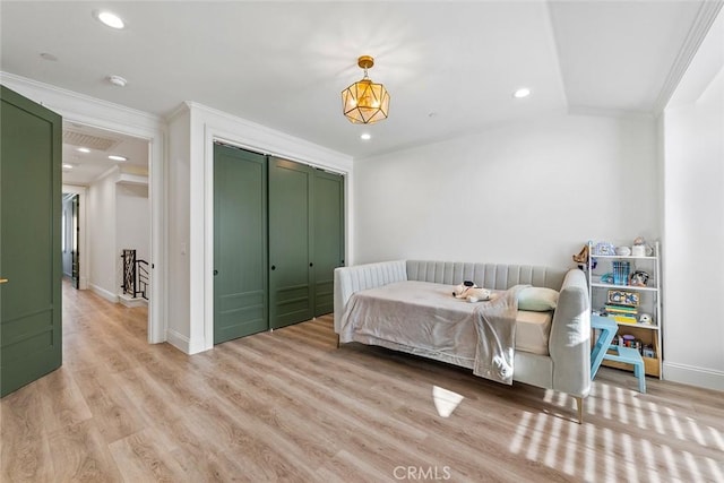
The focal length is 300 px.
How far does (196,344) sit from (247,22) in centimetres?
300

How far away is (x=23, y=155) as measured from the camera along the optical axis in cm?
248

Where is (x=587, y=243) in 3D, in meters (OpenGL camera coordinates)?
(2.47, -0.02, -3.29)

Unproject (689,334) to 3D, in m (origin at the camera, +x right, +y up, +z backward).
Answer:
(2.79, -0.79, -2.57)

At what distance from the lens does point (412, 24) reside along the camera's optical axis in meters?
1.98

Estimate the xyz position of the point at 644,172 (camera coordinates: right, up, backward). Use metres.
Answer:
(2.83, 0.69, -3.02)

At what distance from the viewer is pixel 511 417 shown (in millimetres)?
2094

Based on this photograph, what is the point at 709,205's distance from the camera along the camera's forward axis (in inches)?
97.9

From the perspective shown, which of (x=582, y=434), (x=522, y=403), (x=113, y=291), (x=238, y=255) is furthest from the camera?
(x=113, y=291)

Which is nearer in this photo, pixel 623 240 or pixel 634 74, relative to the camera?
pixel 634 74

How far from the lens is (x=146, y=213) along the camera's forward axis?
6.56 metres

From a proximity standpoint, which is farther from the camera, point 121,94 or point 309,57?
point 121,94

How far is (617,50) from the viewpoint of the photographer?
7.00 feet

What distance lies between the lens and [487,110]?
11.0ft

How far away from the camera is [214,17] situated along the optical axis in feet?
6.34

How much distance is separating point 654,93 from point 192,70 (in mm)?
3985

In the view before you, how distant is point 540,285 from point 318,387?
8.85ft

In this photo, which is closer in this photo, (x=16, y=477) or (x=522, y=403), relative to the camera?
(x=16, y=477)

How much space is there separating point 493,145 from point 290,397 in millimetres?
3705

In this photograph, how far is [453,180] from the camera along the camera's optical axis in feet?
14.0

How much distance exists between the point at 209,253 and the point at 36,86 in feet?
6.78

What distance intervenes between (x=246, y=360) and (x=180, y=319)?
0.96 meters

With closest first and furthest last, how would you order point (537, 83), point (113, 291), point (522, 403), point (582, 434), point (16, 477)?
point (16, 477), point (582, 434), point (522, 403), point (537, 83), point (113, 291)
